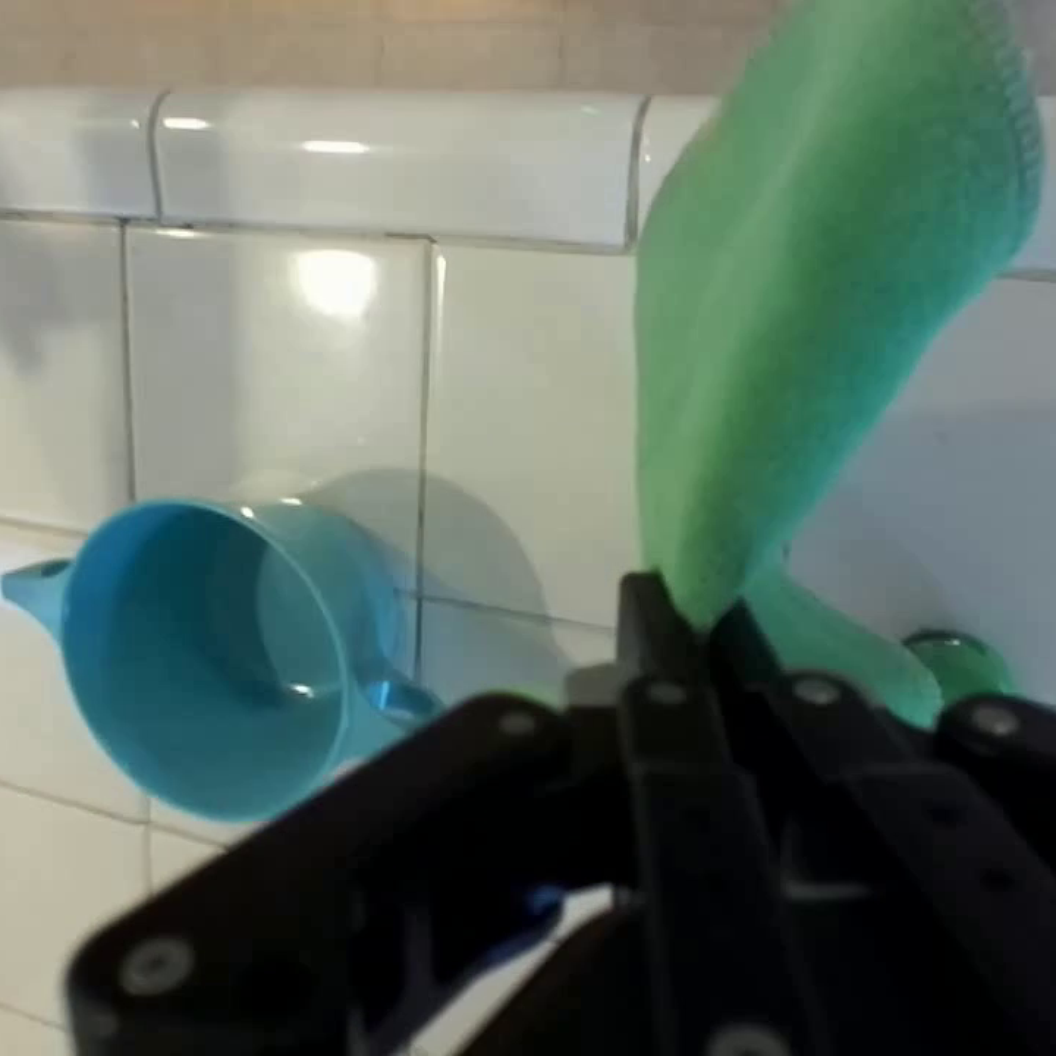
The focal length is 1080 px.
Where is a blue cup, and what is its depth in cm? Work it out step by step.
Pixel: (216, 662)
Endpoints: (90, 728), (389, 545)
Size in the image = sqrt((389 - 90)**2 + (728 - 545)**2) = 351 px
True size ~ 10.7 cm
Distance from the camera = focal length * true size / size in the image = 1080 * 10.7 / 351 = 32.9 cm
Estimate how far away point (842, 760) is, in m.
0.111
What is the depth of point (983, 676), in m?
0.279
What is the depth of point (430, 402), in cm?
33.4
